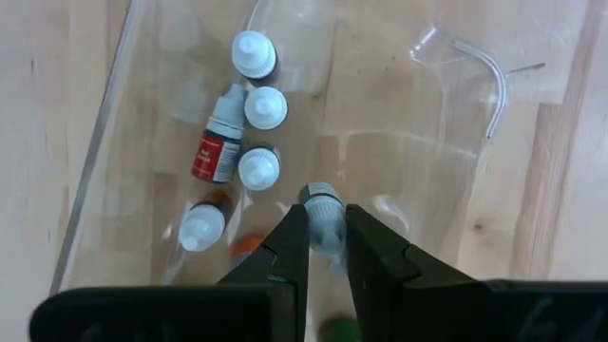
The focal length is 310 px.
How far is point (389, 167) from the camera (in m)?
0.16
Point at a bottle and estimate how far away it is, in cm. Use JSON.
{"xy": [214, 164], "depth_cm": 13.1}
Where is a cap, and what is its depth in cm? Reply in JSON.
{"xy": [267, 103], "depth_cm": 11.2}
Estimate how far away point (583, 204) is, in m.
0.17
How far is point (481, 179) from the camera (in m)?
0.16
